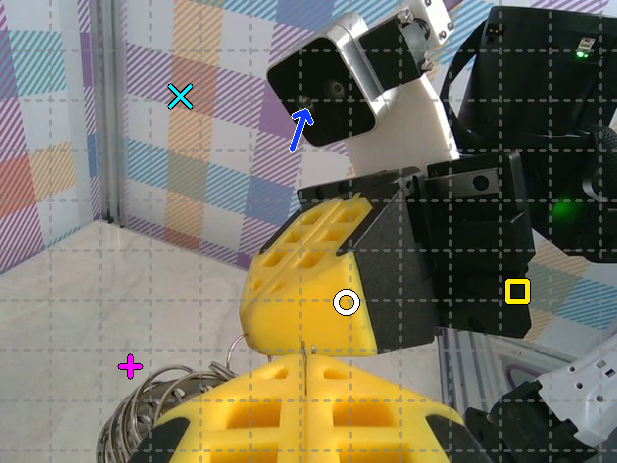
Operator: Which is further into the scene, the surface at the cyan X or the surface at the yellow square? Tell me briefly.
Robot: The surface at the cyan X, I'd say.
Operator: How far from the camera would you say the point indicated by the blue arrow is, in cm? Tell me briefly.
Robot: Roughly 16.2 centimeters from the viewpoint.
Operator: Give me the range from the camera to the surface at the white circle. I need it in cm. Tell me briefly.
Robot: Close to 11.3 centimeters.
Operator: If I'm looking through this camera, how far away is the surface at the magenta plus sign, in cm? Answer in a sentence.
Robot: It's roughly 50.0 centimeters from the lens.
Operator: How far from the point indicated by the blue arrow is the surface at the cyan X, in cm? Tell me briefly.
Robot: About 60.4 centimeters.
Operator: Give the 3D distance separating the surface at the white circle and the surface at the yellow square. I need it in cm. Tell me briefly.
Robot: approx 6.7 centimeters
